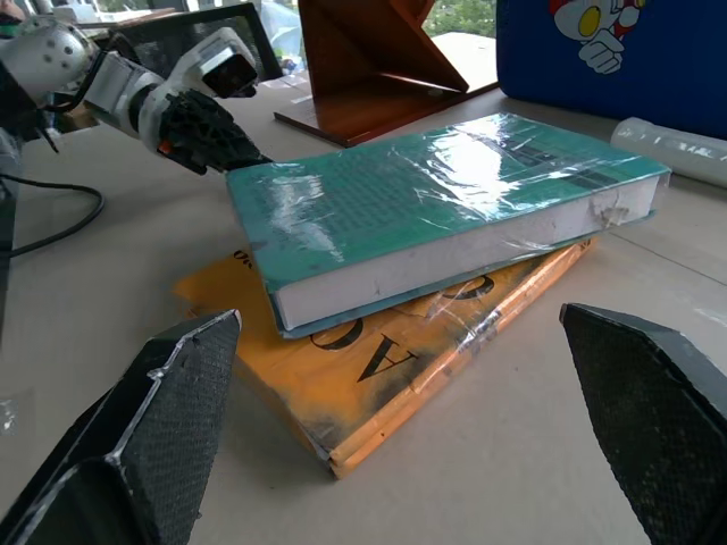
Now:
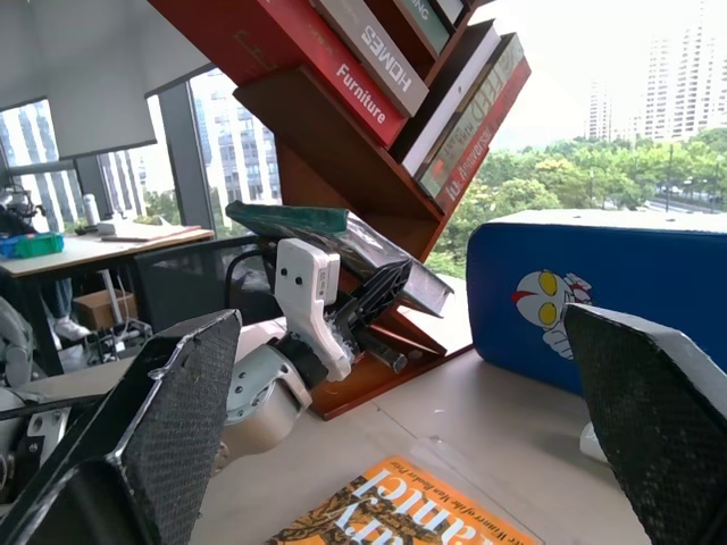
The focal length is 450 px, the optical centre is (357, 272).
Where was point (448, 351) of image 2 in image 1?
[470, 88]
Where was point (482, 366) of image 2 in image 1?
[507, 103]
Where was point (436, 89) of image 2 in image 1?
out of view
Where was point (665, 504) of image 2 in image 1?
on the gripper
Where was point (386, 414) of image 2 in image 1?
hidden
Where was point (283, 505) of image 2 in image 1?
hidden
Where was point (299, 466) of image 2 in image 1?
hidden
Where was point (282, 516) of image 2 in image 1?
hidden
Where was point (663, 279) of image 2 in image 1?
out of view
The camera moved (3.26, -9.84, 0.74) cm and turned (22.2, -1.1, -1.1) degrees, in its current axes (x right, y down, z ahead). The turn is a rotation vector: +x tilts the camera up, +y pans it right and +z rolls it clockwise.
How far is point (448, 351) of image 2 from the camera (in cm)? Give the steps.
Match in image 1: (470, 88)
Lens distortion: small
With the camera's turn undone = (470, 88) rotated by (-22.2, 1.1, 1.1) degrees = (472, 273)
Shift in y = 273 - 351 = -78 px
Pixels from centre = 273 - 272 = 1 px
Depth = (focal length * move down - pixels from centre * move ahead) / shift = (450 * (-9.84) - 1 * 0.74) / (-78) = (-4428 - 0.74) / (-78) = -4428.74 / (-78) = 56.8 cm
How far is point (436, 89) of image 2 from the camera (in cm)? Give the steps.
Match in image 1: out of view, so can't triangulate
Depth by eye: about 48.3 cm
